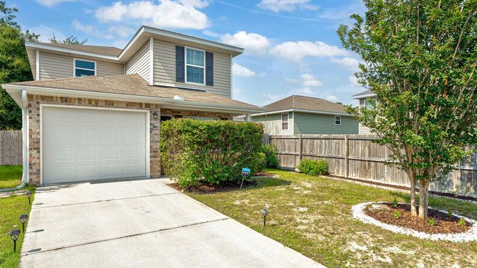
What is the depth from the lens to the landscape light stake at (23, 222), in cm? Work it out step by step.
Opposite edges: (26, 214), (22, 233)
Actual size across the view ≈ 30.6 cm
Apparent size = √((26 - 22)² + (233 - 214)²) = 19 px
Focal length ≈ 270 px
Distance from the camera = focal length · actual size / apparent size = 270 · 30.6 / 19 = 434.8 cm
